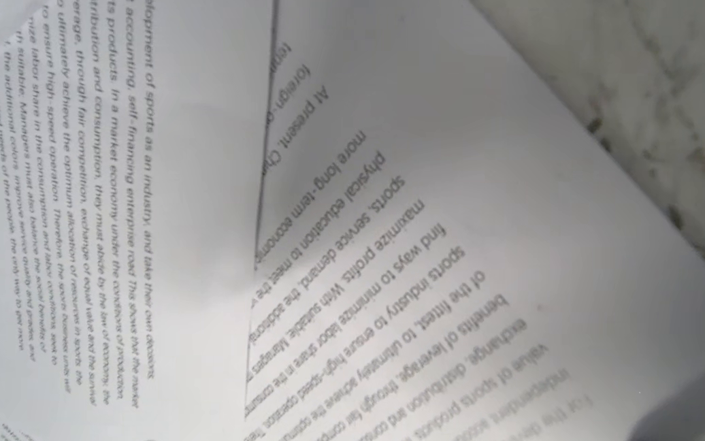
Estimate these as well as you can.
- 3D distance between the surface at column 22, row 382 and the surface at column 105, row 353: 5.5 cm
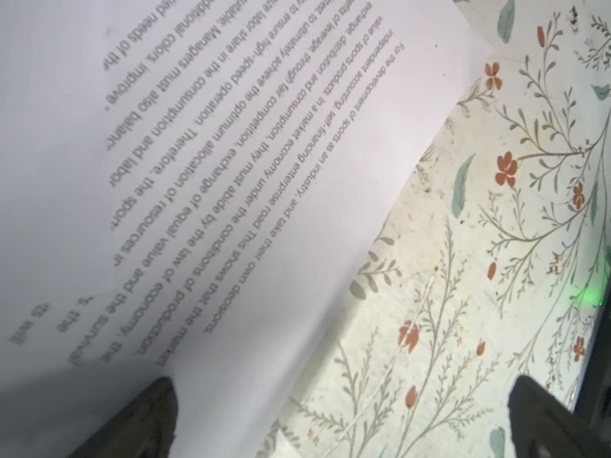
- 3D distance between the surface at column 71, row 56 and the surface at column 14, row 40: 1.1 cm
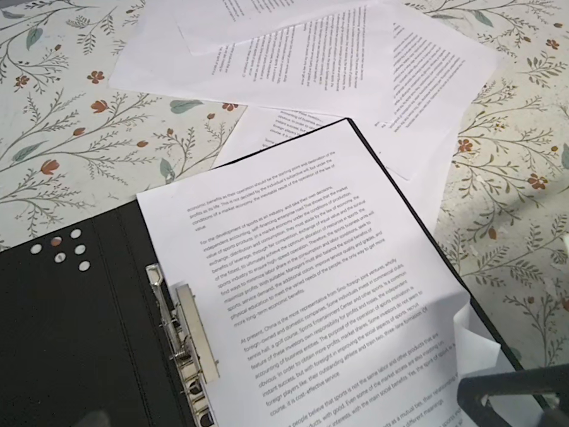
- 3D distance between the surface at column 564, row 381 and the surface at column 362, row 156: 24.7 cm
